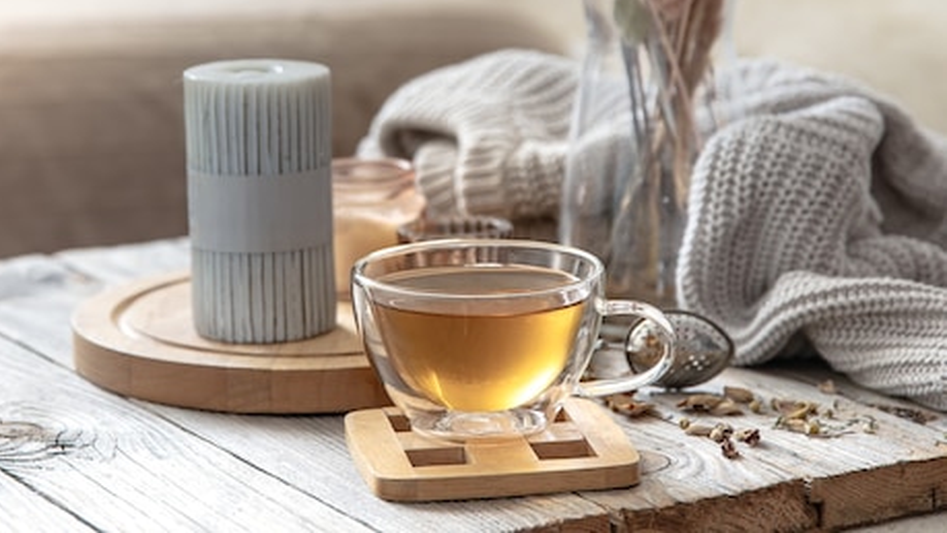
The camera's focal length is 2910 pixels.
So how far away from us is the gray striped candle at (x=260, y=199) in this picture in m?
=> 1.31 metres.
Depth estimate for the square wooden coaster at (x=492, y=463), please. Answer in m.
=> 1.17 metres.
Is the glass tea cup at (x=487, y=331) less than 0.6 metres out from the lens? Answer yes or no.
=> No.
Judging from the image, how far is the glass tea cup at (x=487, y=331) from the glass vase at (x=646, y=91) in m?
=> 0.24 metres.
Length of the straight line joining the gray striped candle at (x=260, y=199) and the square wooden coaster at (x=492, y=463) in m?
=> 0.19 metres.
How far would I have to move to get from the spot at (x=471, y=174) to the wooden tray at (x=205, y=368) in a straight line in m?
=> 0.26 metres.
